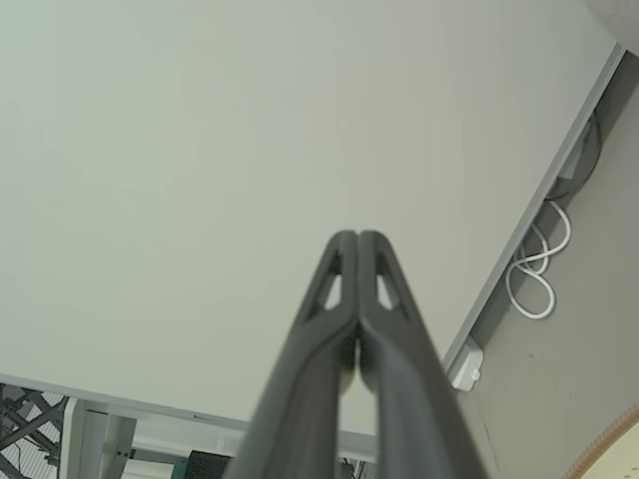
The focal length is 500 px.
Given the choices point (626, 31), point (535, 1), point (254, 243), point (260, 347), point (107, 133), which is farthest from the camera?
point (260, 347)

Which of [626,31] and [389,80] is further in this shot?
[389,80]

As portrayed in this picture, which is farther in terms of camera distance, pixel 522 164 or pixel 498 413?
pixel 498 413

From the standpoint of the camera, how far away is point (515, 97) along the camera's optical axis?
71.3cm

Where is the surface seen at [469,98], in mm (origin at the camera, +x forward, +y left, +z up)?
(713, -222, 210)

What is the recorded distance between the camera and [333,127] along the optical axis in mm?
731

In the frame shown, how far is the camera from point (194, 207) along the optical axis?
0.795m

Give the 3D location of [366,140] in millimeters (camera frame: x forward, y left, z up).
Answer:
(743, -70, 151)

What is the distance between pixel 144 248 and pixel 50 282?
176 millimetres

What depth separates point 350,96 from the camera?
0.709 metres

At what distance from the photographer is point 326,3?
2.121 feet

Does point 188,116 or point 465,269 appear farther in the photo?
point 465,269

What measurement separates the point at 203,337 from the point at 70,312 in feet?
0.748

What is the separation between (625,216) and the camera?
69.1 cm

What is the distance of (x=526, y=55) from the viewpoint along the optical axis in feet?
2.241

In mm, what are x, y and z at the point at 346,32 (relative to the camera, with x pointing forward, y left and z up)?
(665, -35, 284)

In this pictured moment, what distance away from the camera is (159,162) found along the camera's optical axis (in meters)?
0.755

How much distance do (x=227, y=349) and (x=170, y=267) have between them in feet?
0.660

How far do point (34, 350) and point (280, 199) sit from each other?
54.5cm

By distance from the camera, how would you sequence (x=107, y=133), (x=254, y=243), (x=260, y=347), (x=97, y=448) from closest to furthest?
(x=107, y=133), (x=254, y=243), (x=260, y=347), (x=97, y=448)

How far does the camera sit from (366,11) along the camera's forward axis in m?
0.652

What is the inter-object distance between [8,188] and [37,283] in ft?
0.576

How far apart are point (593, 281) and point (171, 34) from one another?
70.9 cm
